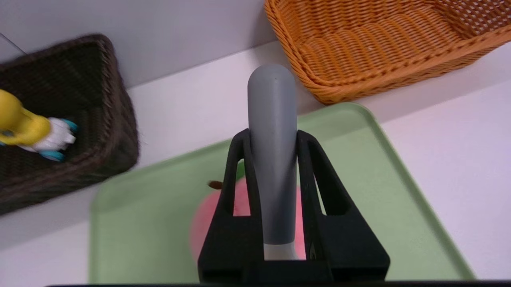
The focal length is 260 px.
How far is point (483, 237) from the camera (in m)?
0.26
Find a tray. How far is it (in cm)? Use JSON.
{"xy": [148, 199], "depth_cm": 33.7}
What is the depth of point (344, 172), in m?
0.32
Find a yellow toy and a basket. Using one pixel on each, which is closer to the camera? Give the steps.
Yellow toy: at (41, 134), depth: about 32.8 cm
Basket: at (366, 46), depth: about 39.7 cm
Depths: 32.8 < 39.7
Closer to the camera: yellow toy
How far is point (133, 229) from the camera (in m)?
0.32
